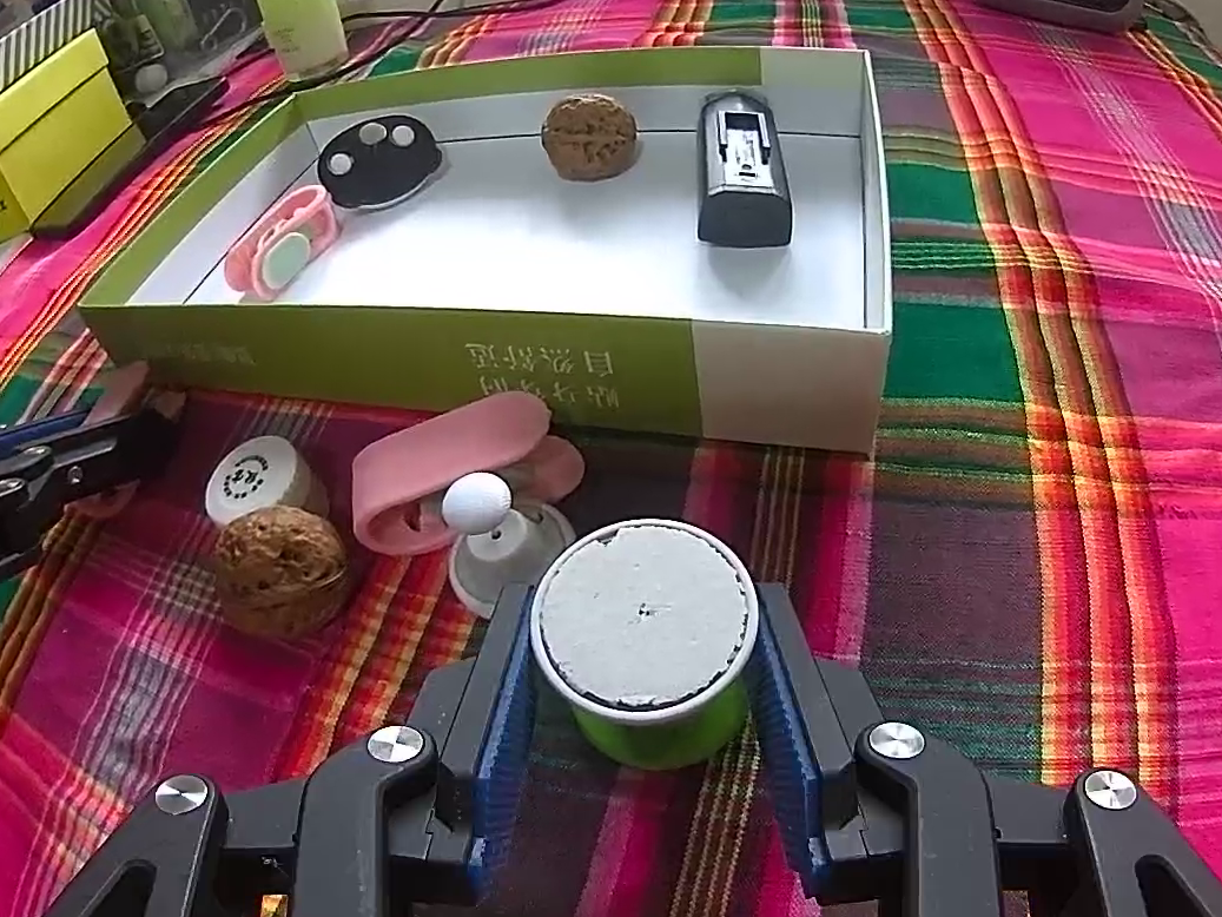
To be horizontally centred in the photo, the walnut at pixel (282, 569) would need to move right.
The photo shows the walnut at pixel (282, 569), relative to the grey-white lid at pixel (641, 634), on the left.
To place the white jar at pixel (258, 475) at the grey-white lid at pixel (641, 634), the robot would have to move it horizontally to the right in the image.
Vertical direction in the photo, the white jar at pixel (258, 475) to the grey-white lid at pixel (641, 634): down.
